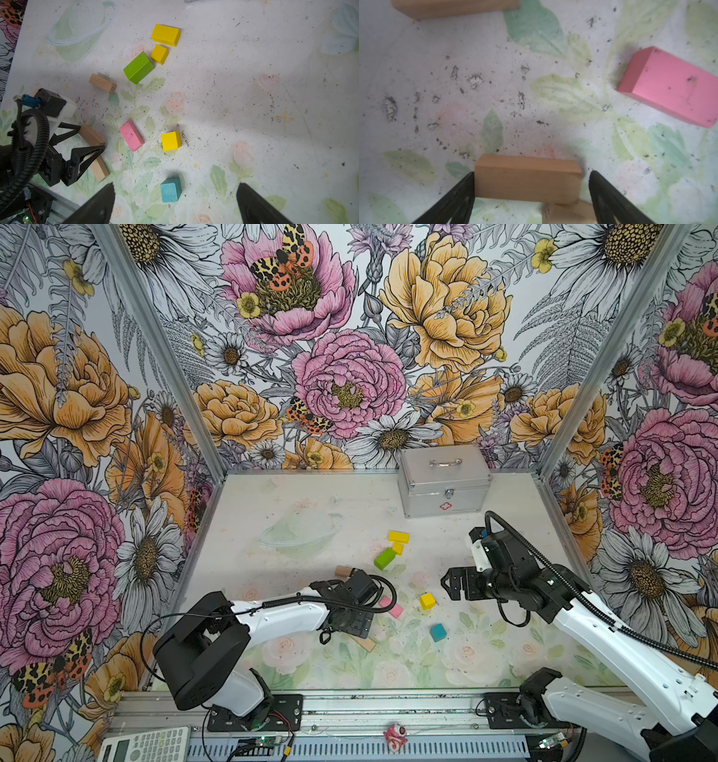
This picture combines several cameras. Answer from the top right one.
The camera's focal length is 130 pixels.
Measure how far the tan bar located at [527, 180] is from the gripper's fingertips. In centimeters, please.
about 0.6 cm
